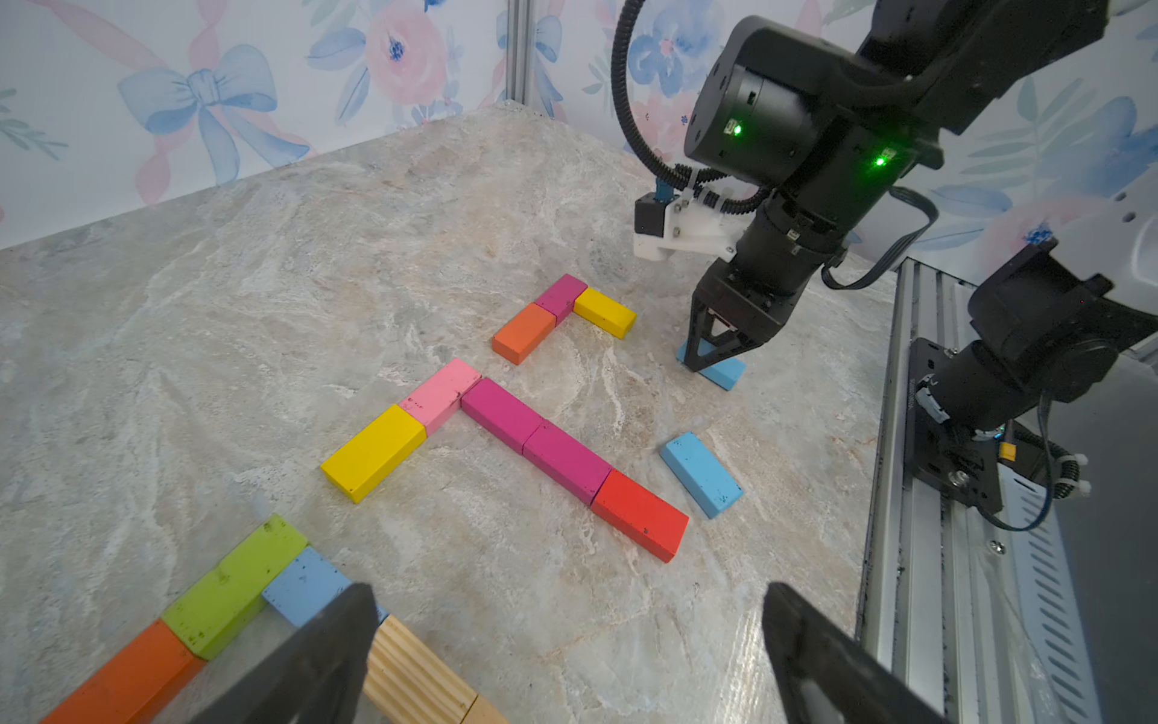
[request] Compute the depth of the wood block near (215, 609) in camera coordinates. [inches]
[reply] 8.0
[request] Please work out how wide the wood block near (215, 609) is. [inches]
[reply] 1.3
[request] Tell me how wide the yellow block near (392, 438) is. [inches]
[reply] 1.3
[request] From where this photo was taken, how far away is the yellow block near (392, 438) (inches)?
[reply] 10.9
